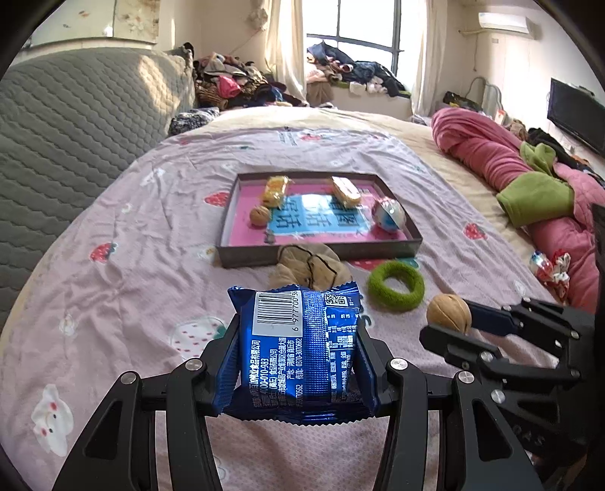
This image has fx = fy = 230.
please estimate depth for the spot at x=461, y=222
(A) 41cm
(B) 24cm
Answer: A
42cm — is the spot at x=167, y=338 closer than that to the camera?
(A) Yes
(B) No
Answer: A
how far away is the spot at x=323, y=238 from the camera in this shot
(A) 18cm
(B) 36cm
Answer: B
